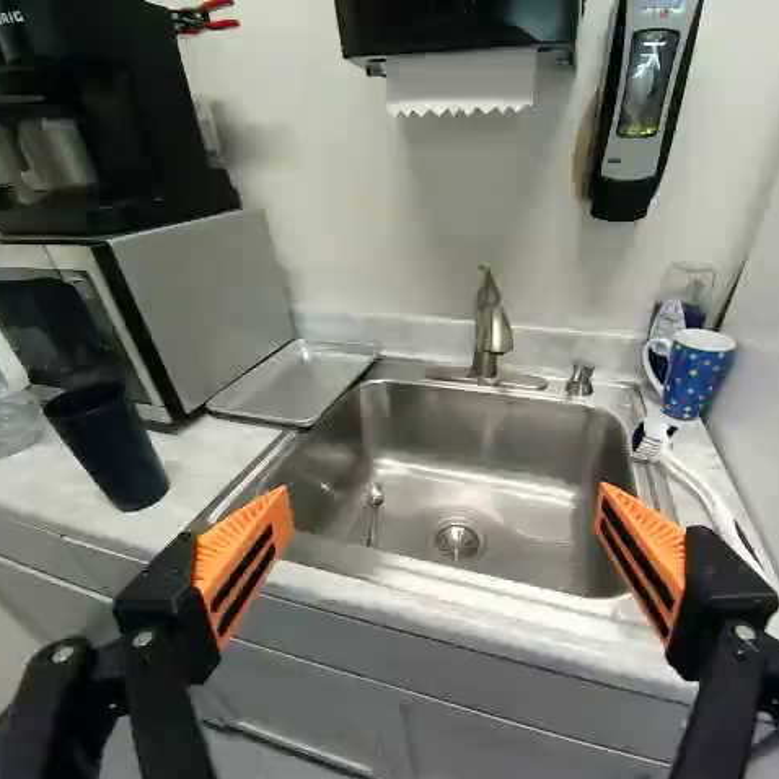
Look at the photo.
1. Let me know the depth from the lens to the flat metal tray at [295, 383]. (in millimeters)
Its depth is about 808 mm.
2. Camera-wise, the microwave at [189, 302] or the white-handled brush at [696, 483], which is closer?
I'd say the white-handled brush.
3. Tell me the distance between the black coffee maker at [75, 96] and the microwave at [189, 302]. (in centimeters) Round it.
Looks like 30 cm.
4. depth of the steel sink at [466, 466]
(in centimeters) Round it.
Depth: 84 cm.
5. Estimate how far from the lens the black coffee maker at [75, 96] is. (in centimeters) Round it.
The camera is 52 cm from the black coffee maker at [75, 96].
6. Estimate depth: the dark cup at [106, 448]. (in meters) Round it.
The depth is 0.47 m.
